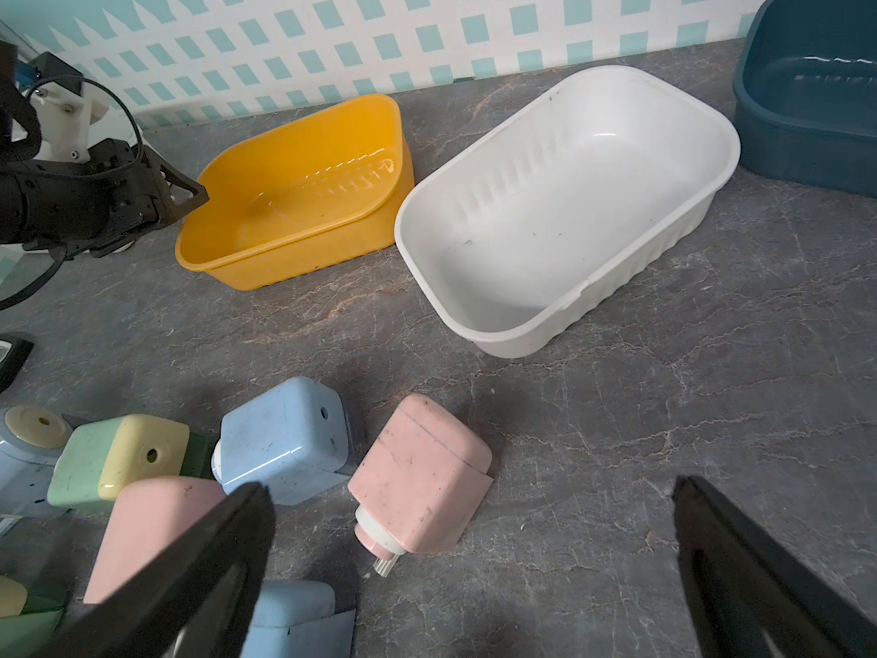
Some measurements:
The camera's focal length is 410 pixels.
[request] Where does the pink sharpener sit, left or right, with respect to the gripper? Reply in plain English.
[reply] Confirmed: left.
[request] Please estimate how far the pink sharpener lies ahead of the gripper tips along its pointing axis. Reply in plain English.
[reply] Around 3.6 inches to go.
